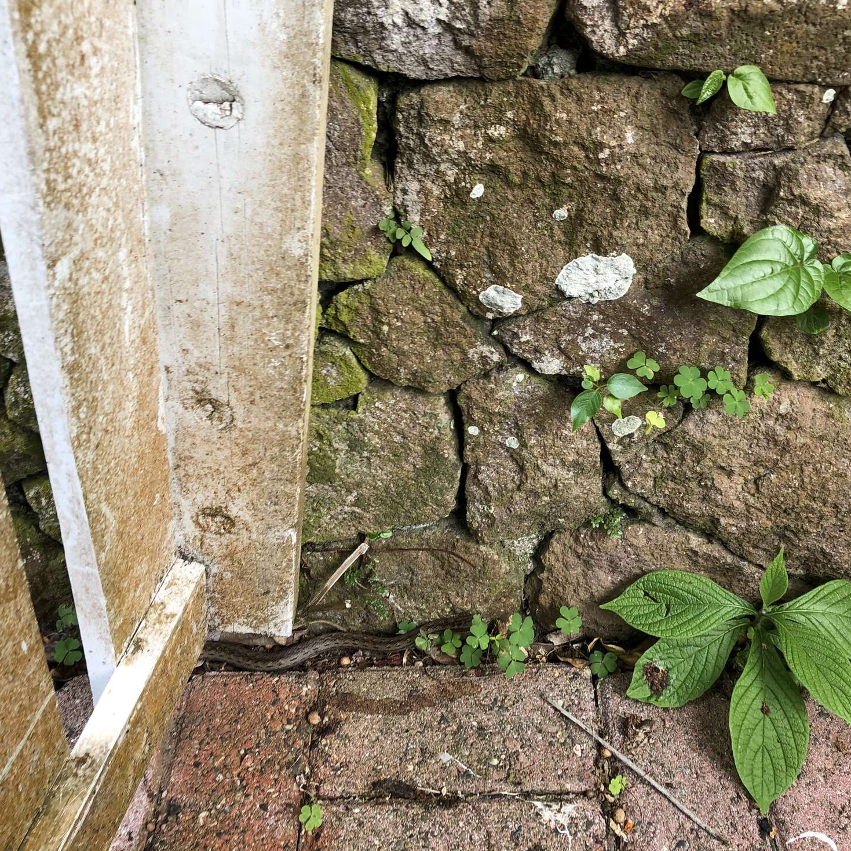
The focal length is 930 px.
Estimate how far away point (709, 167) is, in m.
0.592
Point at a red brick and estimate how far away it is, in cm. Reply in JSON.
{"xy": [457, 728], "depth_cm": 70.1}
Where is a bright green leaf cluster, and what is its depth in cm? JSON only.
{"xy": [769, 659], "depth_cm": 70.6}
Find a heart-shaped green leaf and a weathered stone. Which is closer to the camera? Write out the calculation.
Heart-shaped green leaf: pixel (769, 274), depth ≈ 58.9 cm
Weathered stone: pixel (796, 486), depth ≈ 69.4 cm
Compare the depths: 58.9 < 69.4
Closer: heart-shaped green leaf
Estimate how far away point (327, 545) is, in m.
0.737
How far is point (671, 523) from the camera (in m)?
0.729
